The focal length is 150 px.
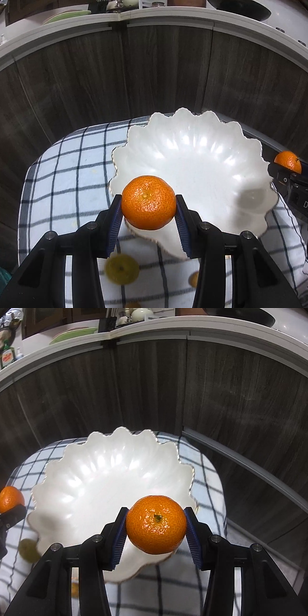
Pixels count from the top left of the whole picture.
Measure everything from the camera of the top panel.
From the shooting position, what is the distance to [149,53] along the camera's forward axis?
48.3cm

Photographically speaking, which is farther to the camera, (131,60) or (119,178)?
(131,60)

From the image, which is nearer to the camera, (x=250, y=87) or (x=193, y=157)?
(x=193, y=157)

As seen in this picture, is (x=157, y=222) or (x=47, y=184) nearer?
(x=157, y=222)

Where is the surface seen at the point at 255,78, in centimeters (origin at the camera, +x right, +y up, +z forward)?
(32.7, 24.5, 33.5)

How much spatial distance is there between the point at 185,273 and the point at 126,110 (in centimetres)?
75.0

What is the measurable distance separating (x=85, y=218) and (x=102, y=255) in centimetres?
18.9

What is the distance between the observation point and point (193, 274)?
0.495ft

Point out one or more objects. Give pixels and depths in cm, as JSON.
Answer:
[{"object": "white scalloped bowl", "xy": [197, 151], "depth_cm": 30.3}, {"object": "smaller orange fruit", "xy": [194, 279], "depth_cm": 13.8}, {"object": "checked cloth", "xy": [67, 189], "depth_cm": 24.6}, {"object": "blurred yellow-green fruit", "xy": [122, 269], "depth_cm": 13.4}, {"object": "mandarin", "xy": [148, 203], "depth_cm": 9.5}]

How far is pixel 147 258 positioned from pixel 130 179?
0.130 meters

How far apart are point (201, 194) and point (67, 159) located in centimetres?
29.6

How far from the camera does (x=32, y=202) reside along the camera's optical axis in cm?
21.5

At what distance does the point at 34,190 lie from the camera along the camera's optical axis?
23.4cm

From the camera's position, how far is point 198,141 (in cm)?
30.9

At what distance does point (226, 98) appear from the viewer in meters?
0.449

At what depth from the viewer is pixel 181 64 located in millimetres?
456

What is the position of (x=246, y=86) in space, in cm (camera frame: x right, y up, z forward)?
(31.0, 22.8, 37.2)

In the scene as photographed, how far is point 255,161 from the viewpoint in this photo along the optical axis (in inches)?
9.31
